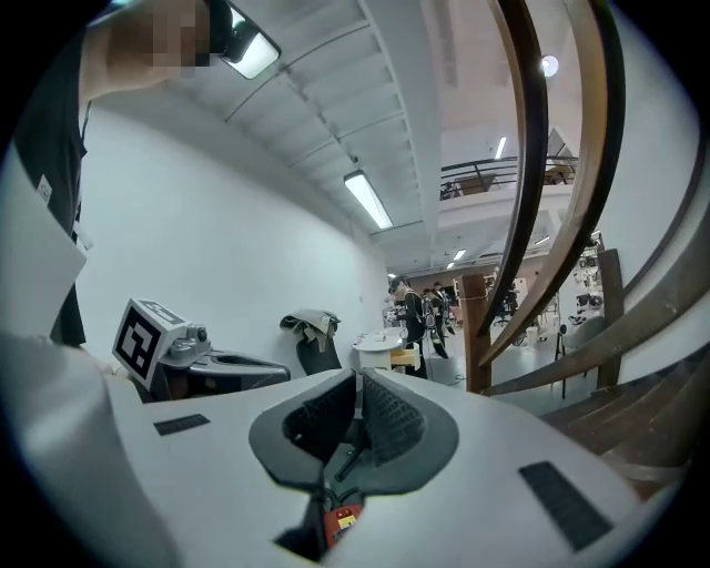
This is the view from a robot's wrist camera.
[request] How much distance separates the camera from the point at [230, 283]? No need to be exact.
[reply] 0.8 m
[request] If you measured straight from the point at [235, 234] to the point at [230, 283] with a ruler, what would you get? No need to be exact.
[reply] 0.3 m
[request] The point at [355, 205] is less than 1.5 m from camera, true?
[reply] No
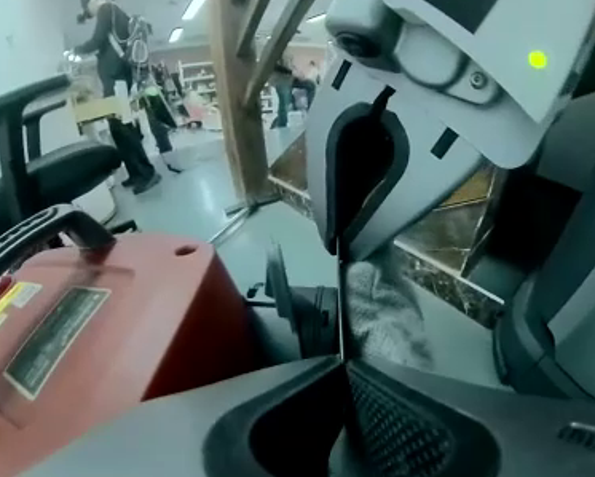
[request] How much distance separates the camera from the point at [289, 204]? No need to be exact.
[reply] 1.2 m
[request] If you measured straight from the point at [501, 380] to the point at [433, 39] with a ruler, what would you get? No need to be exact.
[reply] 0.6 m
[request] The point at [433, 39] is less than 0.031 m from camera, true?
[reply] No
